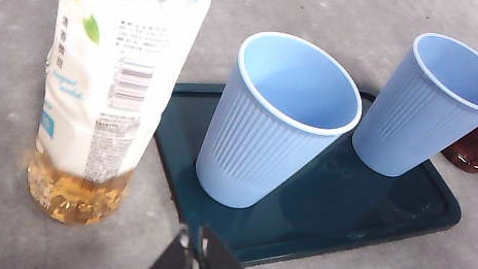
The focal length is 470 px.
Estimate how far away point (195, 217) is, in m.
0.32
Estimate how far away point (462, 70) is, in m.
0.40
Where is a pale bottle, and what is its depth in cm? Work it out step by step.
Pixel: (117, 58)
Opposite edges: (54, 38), (185, 61)
Apparent size = √((185 − 54)² + (61 − 38)²) = 133 px
Real size ≈ 6.1 cm
Depth = focal length × real size ÷ apparent size = 470 × 6.1 ÷ 133 = 21.6 cm
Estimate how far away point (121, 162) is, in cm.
25.4
